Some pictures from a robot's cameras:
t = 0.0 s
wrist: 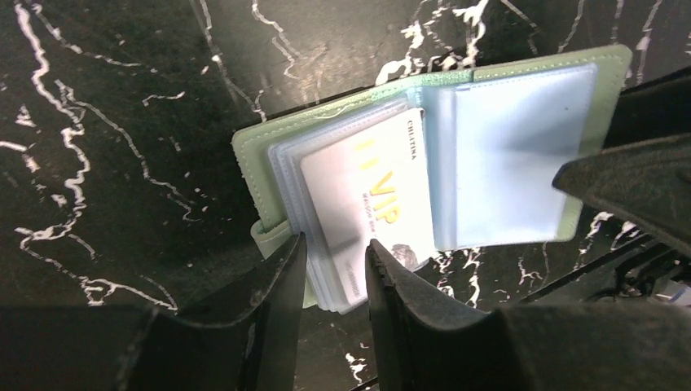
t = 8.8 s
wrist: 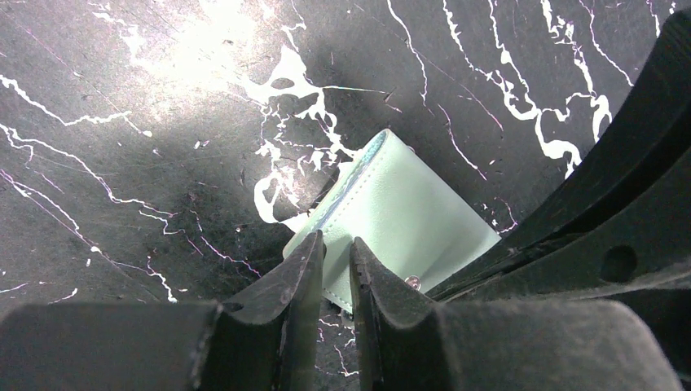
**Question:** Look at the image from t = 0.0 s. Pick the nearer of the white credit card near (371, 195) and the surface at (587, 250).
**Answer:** The white credit card near (371, 195) is nearer the lens.

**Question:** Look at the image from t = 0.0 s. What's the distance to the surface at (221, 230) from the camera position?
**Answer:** The camera is 0.15 m from the surface at (221, 230).

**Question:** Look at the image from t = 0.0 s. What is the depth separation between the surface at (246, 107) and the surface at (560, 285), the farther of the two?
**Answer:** The surface at (560, 285) is 0.16 m farther back.

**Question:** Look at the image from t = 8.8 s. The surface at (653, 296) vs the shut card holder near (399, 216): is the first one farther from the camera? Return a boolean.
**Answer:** false

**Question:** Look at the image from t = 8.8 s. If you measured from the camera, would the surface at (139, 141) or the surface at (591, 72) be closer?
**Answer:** The surface at (139, 141) is nearer.

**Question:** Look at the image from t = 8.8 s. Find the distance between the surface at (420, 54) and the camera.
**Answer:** Its depth is about 0.17 m.

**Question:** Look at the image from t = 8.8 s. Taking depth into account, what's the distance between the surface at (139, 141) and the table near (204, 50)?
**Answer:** roughly 0.04 m

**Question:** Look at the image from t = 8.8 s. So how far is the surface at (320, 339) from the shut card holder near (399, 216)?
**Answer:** They're about 0.07 m apart.

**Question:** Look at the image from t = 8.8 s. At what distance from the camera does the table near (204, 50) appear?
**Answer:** I'd estimate 0.13 m.

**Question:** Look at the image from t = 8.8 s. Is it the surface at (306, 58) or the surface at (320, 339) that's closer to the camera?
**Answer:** The surface at (306, 58), by the look of it.

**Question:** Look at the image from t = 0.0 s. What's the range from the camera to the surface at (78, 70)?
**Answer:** The surface at (78, 70) sits about 0.11 m away.

